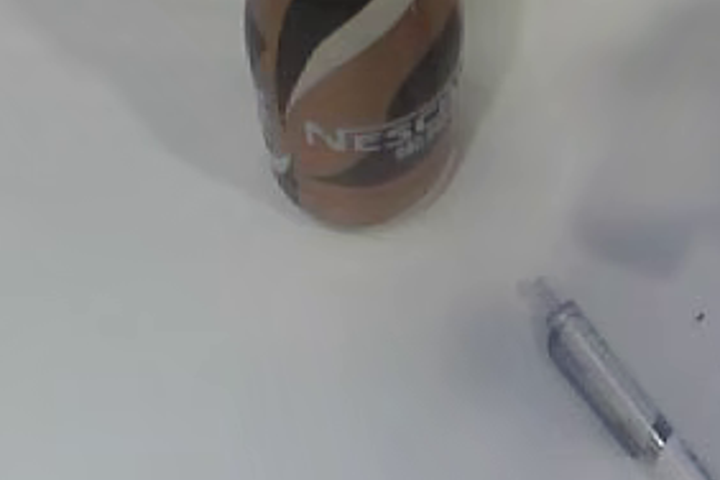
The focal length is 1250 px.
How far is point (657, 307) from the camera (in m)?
0.380
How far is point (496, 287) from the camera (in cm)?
38.3
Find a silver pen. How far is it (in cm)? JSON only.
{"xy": [578, 351], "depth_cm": 36.8}
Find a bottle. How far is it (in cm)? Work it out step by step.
Pixel: (351, 3)
Endpoints: (246, 26), (460, 26)
Span in the image = 460 − 246 = 214 px
Physical span ≈ 5.3 cm
Depth = focal length × physical span ÷ span in the image = 1250 × 5.3 ÷ 214 = 31.0 cm
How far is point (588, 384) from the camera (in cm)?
36.7
